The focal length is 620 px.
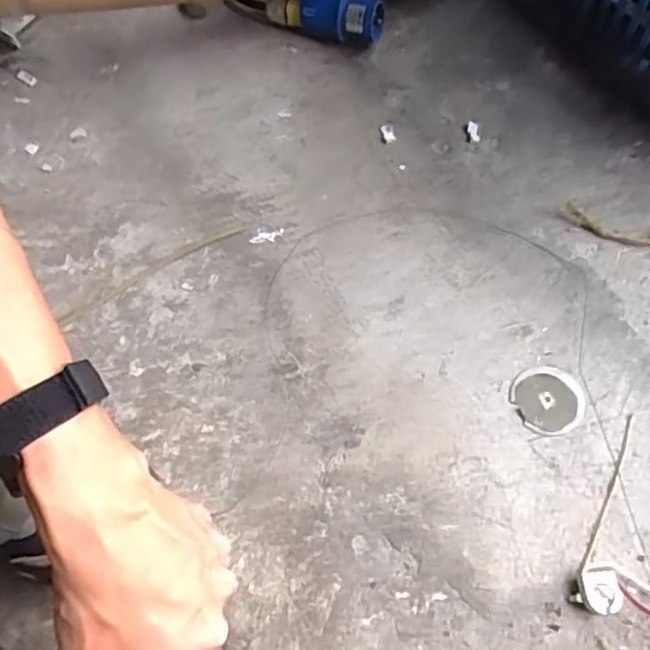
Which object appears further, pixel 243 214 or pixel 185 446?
pixel 243 214

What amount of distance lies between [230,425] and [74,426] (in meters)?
0.23

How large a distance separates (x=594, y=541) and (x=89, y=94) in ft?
2.15

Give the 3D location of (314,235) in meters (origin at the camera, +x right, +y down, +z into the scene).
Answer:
(-0.010, -0.084, 0.581)

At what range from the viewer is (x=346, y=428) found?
1.641 feet

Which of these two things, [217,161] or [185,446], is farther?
[217,161]

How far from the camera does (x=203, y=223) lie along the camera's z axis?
0.60 meters

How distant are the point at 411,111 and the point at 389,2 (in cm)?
14.8

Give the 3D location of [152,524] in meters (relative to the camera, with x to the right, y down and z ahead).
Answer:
(-0.085, 0.098, 0.312)

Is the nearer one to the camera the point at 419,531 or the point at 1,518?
the point at 1,518

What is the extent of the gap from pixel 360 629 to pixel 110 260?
1.257ft

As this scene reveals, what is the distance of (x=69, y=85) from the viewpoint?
0.69m

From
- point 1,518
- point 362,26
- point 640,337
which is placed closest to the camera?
point 1,518

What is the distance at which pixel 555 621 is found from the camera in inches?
17.05

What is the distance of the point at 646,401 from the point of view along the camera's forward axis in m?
0.49

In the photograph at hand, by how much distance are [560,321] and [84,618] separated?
16.13 inches

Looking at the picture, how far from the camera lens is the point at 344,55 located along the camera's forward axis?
2.270 feet

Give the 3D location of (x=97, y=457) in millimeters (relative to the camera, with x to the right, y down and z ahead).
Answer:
(-106, 61, 296)

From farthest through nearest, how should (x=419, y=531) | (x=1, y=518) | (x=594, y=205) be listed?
(x=594, y=205), (x=419, y=531), (x=1, y=518)

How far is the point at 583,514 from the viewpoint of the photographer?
18.19 inches

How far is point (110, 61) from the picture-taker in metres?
0.72

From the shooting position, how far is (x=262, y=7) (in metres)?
0.71

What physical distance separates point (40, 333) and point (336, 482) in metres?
0.26
